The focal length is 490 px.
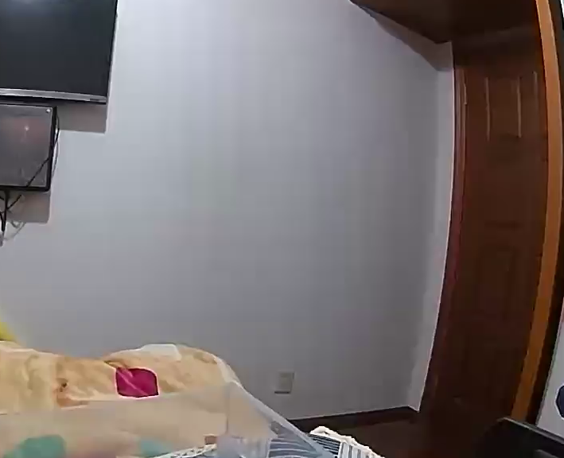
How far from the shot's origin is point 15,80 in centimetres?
138.4

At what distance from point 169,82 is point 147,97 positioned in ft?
0.351

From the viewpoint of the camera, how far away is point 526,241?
81.69 inches

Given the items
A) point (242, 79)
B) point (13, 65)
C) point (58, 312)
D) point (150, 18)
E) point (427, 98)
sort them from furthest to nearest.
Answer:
1. point (427, 98)
2. point (242, 79)
3. point (150, 18)
4. point (58, 312)
5. point (13, 65)

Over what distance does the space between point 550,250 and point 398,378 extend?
1398 millimetres

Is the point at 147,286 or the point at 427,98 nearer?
the point at 147,286

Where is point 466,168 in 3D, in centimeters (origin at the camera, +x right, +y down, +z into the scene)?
(97.5, -35.2, 243.9)

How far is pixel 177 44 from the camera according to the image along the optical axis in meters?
1.770

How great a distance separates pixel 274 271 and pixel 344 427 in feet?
2.962

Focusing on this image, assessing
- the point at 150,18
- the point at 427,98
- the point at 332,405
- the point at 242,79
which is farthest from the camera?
the point at 427,98

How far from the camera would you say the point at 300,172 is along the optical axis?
6.816ft

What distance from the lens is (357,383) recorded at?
7.654 ft

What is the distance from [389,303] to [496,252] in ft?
2.001

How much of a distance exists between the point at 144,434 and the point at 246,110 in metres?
1.653

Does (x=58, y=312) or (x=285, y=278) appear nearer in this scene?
(x=58, y=312)

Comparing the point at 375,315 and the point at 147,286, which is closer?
the point at 147,286

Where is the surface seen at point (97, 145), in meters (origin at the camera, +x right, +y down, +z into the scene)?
(-0.622, -0.309, 1.612)

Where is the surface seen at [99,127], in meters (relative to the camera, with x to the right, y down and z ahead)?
(-0.613, -0.376, 1.615)

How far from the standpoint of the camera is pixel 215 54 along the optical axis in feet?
6.091

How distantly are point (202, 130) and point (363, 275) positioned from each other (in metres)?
1.007

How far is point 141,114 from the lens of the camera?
1.697m

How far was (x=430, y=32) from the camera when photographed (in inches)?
97.22

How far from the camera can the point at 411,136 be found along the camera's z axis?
2.458 metres
